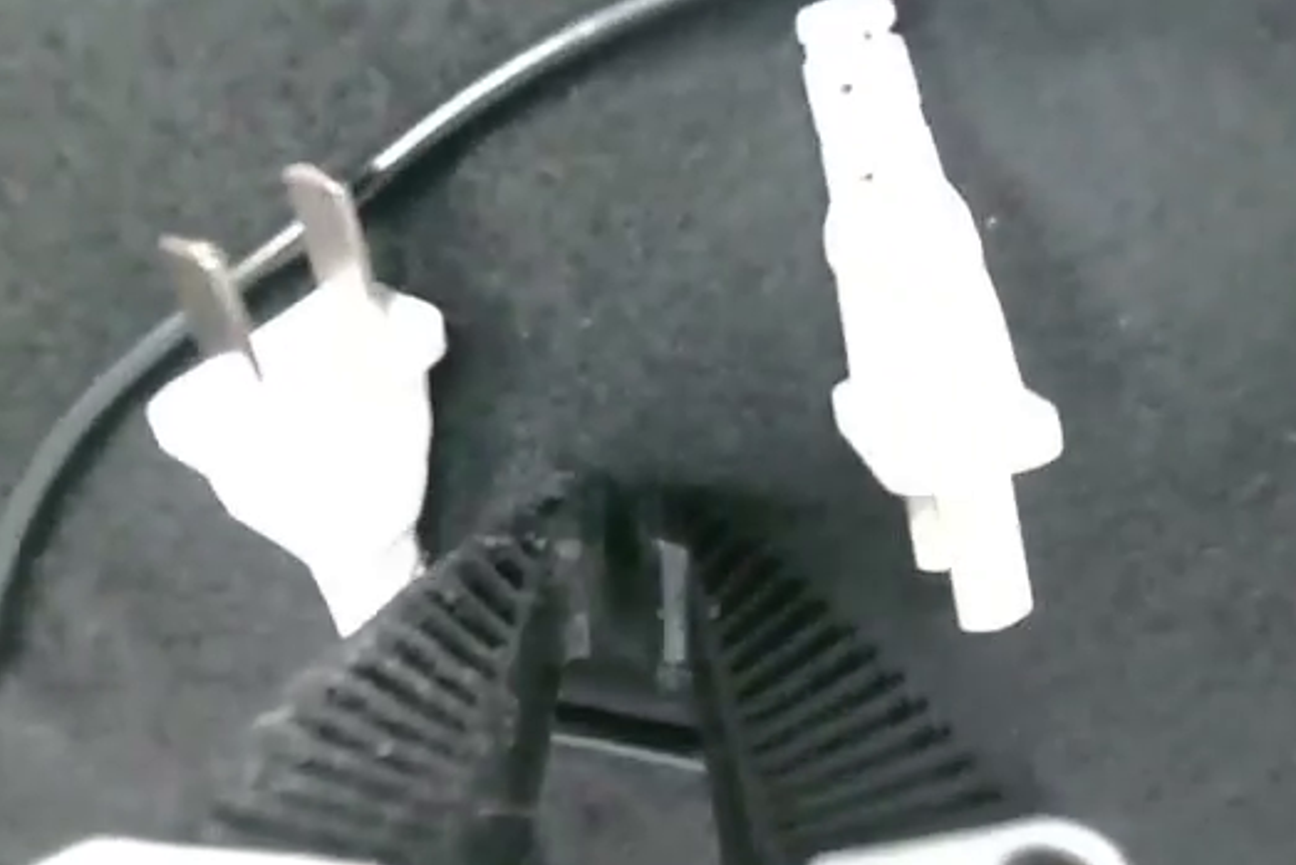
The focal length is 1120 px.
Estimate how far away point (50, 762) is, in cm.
13.6
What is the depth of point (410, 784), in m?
0.086
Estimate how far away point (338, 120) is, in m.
0.098
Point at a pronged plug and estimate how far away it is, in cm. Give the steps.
Pixel: (310, 417)
Edges: (201, 478), (430, 304)
Size in the image = √((430 - 201)² + (478 - 304)²) = 288 px
Actual size ≈ 2.5 cm
Depth = focal length × actual size / size in the image = 1120 × 2.5 / 288 = 9.7 cm
